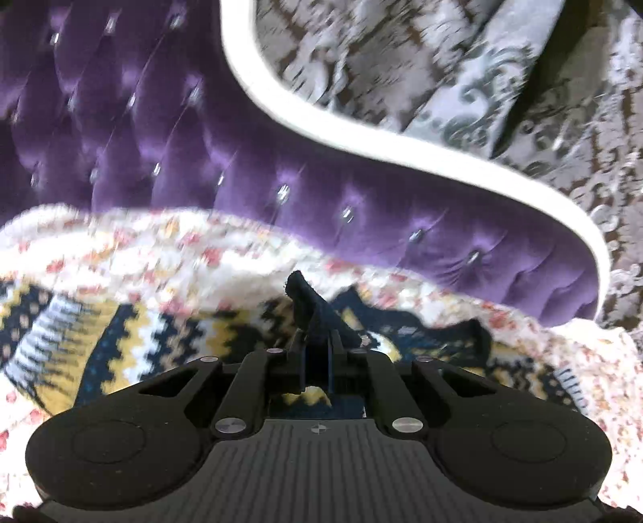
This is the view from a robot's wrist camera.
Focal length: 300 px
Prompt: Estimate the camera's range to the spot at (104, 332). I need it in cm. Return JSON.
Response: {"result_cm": 17.4}

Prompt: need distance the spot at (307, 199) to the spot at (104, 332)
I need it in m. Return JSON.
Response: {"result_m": 0.286}

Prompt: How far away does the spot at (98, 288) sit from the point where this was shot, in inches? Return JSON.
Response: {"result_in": 8.7}

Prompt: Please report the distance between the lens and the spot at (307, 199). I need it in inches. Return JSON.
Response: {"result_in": 15.0}

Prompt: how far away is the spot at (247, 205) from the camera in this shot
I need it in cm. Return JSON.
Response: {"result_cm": 38.7}

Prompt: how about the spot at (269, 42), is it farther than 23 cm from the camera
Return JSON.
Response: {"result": true}

